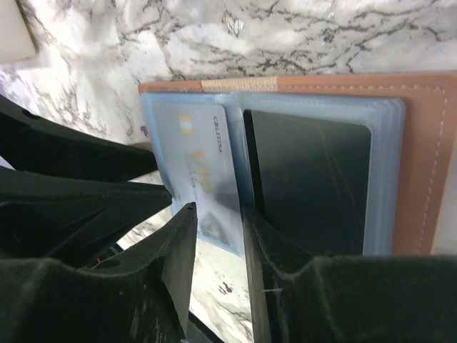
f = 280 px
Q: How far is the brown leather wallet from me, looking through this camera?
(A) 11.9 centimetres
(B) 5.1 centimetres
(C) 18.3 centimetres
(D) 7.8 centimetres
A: D
